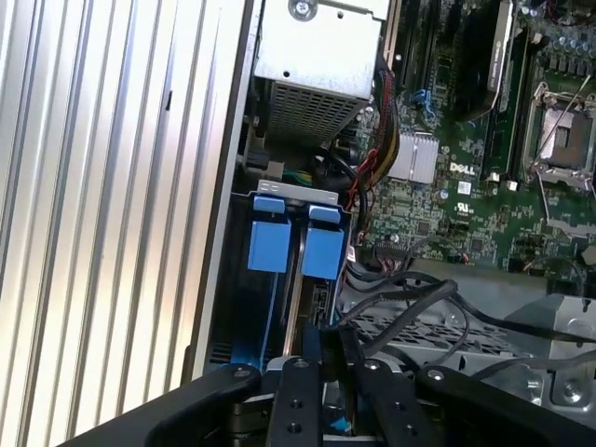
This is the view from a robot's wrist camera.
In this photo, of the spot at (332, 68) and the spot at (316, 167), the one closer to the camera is the spot at (332, 68).
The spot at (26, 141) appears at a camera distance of 31.8 centimeters.
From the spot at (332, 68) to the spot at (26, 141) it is 28.5 centimeters.
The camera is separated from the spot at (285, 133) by 29.2 centimeters.
